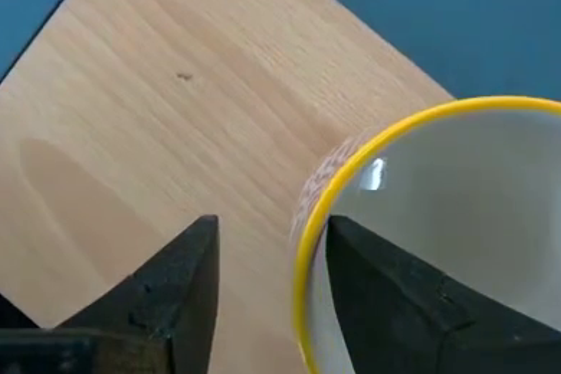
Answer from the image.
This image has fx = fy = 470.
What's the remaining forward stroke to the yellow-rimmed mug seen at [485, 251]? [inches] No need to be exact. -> 1
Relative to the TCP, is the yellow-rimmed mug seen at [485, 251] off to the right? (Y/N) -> Y.
